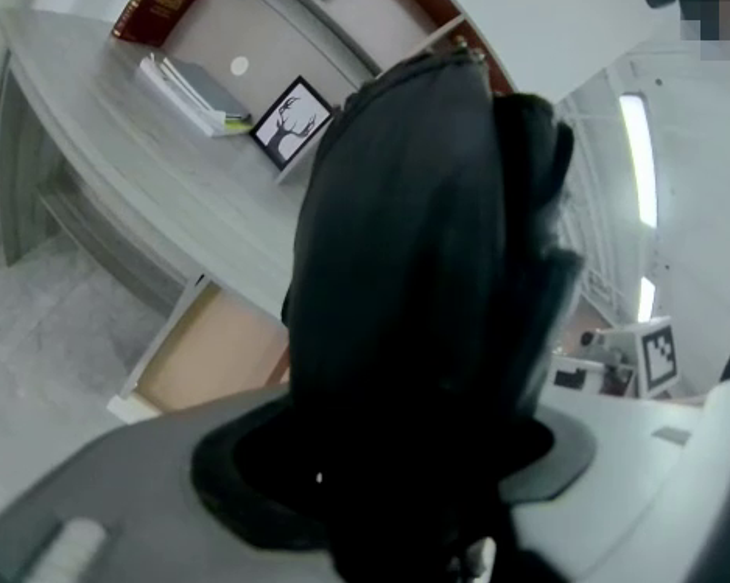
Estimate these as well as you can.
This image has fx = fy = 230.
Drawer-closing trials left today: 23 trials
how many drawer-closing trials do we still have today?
There are 23 trials left today.
Looking at this photo, is the spot at pixel 593,263 farther from the camera than the spot at pixel 193,92?
yes
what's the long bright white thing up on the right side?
A ceiling light
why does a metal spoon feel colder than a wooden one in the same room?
Metal conducts heat away from your hand faster than wood does.
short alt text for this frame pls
Large dark object blocking view of an office desk
How much farther than the point at 424,258 is the spot at pixel 590,223 from the camera? Don't use digits.
one hundred five inches
What distance separates the spot at pixel 209,176 from the point at 424,258? Don't use digits.
sixteen inches
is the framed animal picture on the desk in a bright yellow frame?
No, the frame is black.
Estimate the camera's range to the spot at pixel 209,199. Don't use digits.
twelve inches
